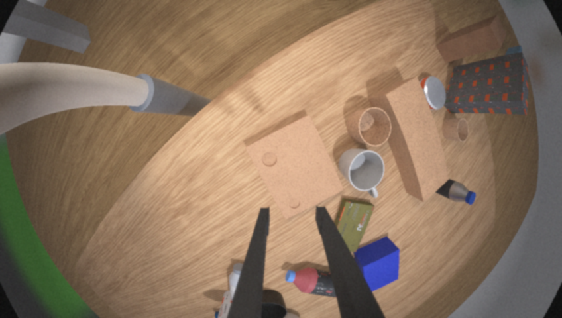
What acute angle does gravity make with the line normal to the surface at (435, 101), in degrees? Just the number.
1
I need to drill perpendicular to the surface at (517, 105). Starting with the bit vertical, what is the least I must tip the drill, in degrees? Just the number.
90
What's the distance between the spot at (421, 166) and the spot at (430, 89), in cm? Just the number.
19.2
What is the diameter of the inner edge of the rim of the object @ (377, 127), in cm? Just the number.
6.9
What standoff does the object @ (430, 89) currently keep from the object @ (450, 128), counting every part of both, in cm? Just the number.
5.3
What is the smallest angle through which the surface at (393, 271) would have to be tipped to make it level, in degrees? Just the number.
0
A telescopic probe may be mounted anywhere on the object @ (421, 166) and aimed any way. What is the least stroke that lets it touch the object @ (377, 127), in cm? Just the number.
0.9
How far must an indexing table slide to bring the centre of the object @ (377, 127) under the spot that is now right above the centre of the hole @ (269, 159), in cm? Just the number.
20.6
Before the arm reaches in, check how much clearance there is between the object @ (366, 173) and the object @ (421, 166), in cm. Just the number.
6.4
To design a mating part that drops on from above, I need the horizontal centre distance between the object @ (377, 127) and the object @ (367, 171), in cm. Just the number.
8.3
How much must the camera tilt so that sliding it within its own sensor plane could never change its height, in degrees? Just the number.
10
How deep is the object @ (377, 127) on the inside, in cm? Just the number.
5.7
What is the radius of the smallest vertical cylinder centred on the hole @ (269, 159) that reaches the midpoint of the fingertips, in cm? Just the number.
2.7
